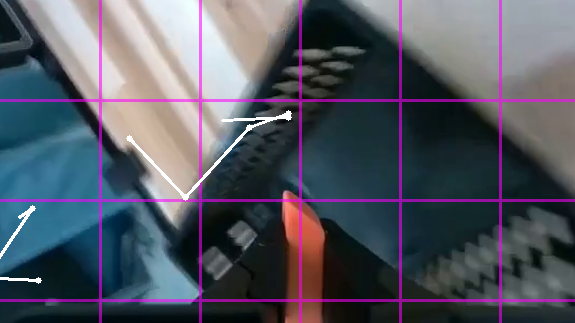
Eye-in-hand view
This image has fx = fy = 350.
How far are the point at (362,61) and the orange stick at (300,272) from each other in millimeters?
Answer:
Roughly 90 millimeters in a straight line.
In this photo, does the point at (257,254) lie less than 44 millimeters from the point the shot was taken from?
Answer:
no
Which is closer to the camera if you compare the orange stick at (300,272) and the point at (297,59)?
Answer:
Pretty sure it's the orange stick at (300,272).
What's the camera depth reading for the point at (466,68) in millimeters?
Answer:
The camera is 130 millimeters from the point at (466,68).
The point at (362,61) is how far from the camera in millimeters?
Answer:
140 millimeters from the camera.
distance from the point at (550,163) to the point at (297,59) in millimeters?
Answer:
About 98 millimeters apart.
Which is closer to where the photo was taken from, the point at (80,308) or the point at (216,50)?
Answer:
The point at (80,308) is closer to the camera.
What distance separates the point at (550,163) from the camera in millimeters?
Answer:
I'd estimate 129 millimeters.
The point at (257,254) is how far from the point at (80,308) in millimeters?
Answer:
About 46 millimeters, straight-line.
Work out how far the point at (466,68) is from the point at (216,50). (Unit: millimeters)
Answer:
They're about 116 millimeters apart.
